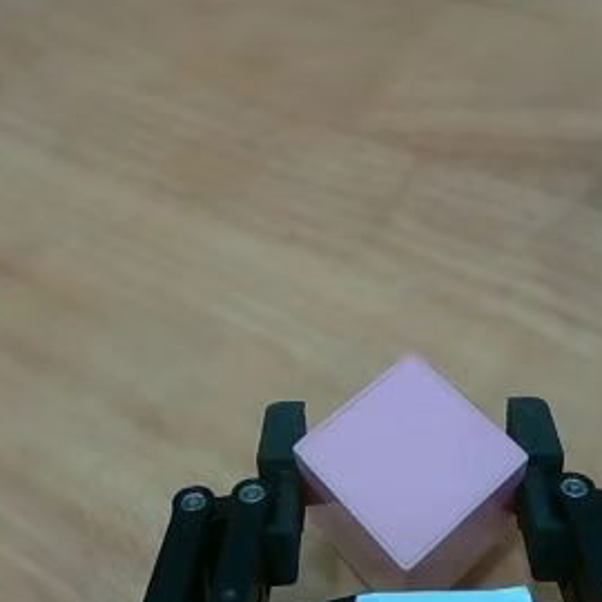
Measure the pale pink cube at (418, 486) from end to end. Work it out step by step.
Real span ≈ 3.7 cm
Endpoints: (351, 400), (476, 560)
Span in the image = √((476 - 351)² + (560 - 400)²) = 203 px
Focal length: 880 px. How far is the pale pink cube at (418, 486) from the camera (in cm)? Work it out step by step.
Distance = focal length · real span / span in the image = 880 · 3.7 / 203 = 16.0 cm
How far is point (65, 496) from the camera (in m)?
0.208
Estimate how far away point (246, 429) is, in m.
0.212
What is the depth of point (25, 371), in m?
0.235
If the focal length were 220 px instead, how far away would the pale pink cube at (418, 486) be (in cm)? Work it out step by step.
Distance = focal length · real span / span in the image = 220 · 3.7 / 203 = 4.0 cm
